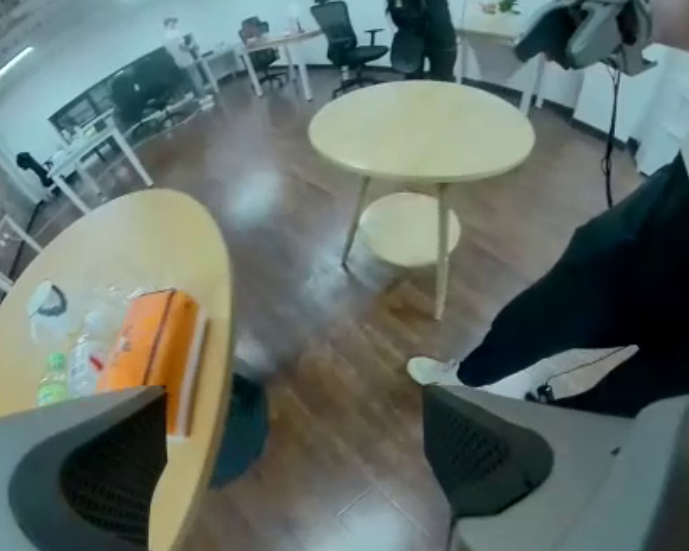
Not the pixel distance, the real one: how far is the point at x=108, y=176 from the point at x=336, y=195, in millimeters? 3658 millimeters
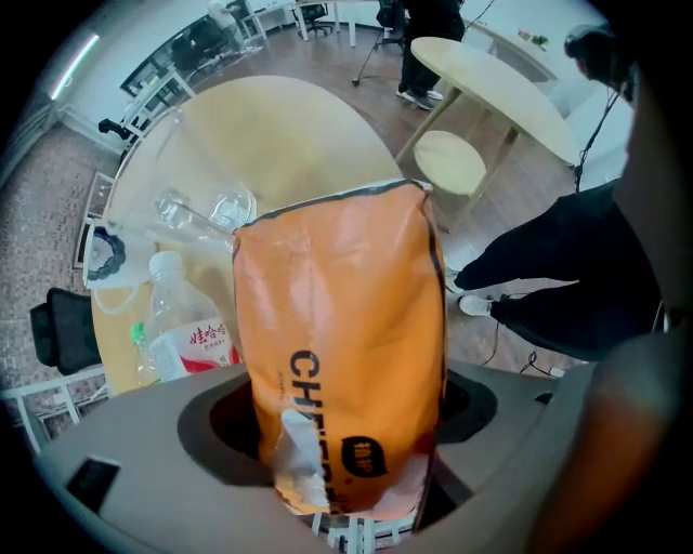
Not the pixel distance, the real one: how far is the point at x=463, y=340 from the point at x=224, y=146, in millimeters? 1221 millimeters
